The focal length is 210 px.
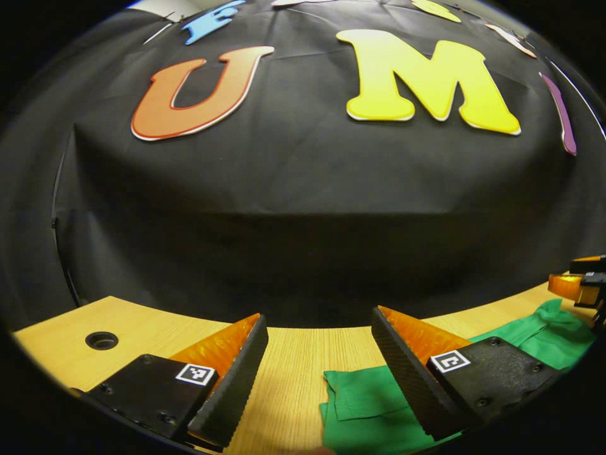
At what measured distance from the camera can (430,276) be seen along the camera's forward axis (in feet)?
0.946

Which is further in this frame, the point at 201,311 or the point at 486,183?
the point at 201,311

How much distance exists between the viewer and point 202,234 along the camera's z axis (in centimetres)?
30.5

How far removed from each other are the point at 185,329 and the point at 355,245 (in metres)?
0.309

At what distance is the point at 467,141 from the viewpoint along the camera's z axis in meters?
0.240

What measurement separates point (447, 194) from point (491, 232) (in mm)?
135

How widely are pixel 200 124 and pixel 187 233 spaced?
0.704 feet

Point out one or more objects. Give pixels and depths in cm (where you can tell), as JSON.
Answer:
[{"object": "wooden table", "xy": [154, 328]}, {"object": "green shirt", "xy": [368, 411]}, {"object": "black cloth wall", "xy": [318, 221], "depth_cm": 28.6}]

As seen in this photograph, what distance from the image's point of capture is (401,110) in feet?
0.825

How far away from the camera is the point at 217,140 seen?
11.00 inches

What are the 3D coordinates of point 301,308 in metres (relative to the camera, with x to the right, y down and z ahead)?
(-0.004, 0.155, 0.315)

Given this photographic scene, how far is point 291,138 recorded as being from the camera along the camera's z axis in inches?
10.91

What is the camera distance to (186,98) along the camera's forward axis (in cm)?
26.8

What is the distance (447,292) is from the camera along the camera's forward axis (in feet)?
0.945

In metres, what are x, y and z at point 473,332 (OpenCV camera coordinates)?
(0.248, 0.177, 0.179)

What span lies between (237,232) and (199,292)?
0.157 meters
